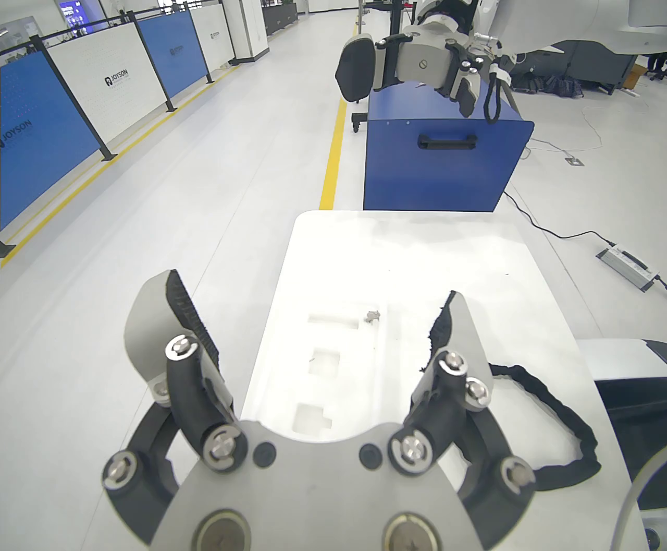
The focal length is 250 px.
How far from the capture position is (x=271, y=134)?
2.58 m

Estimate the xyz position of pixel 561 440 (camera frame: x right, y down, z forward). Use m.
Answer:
(0.364, 0.240, 0.339)

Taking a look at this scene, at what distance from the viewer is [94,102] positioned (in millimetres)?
2376

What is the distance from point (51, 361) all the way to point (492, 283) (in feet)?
6.20

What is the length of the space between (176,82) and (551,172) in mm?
4697

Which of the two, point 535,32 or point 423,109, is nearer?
point 535,32

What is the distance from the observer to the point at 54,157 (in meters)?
2.12

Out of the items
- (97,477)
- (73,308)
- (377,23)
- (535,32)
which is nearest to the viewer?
(535,32)

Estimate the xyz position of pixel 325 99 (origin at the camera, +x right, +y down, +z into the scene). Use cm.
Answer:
(9.1, -225.8, 305.0)

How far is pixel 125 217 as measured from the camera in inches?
73.81

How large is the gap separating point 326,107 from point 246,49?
3602 mm

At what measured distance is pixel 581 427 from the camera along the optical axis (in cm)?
32.6

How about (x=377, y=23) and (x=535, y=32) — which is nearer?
(x=535, y=32)

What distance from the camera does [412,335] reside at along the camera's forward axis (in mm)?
477

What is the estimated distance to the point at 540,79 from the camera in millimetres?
2747

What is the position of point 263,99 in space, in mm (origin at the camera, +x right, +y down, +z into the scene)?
(-744, -2455, 3296)

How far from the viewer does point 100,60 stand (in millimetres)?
2330

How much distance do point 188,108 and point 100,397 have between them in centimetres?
391.2

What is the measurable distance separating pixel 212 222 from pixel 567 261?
2202 mm

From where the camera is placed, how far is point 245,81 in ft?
13.09

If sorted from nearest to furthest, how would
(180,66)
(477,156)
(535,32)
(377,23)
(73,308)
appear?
(535,32), (477,156), (73,308), (180,66), (377,23)

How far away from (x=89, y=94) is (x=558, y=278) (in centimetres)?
421.2

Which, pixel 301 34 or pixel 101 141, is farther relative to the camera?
pixel 301 34
